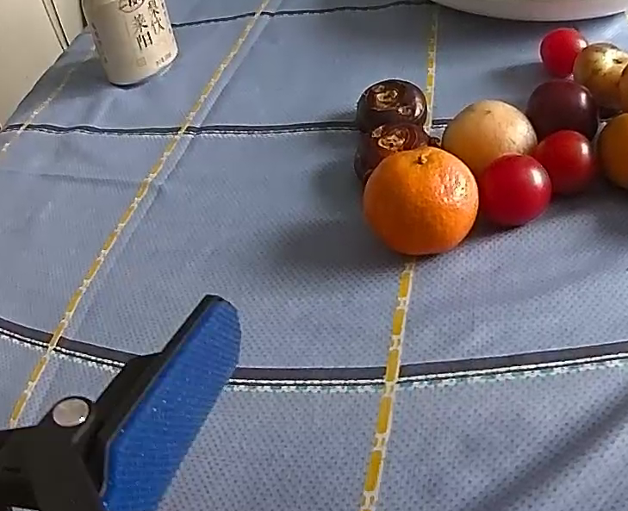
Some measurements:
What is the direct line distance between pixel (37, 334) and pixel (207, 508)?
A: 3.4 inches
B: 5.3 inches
B
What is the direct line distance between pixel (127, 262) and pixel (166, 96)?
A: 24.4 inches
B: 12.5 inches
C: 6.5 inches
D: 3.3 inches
C
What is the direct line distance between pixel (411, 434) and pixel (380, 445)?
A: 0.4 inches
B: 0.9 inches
A
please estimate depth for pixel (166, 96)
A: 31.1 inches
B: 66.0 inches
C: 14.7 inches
C
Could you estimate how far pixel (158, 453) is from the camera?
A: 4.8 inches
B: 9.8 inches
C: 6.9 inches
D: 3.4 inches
D
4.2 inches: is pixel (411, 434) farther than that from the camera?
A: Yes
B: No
A
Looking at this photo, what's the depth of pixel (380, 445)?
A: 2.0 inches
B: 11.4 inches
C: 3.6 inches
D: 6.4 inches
D
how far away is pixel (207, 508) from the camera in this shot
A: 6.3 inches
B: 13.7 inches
A
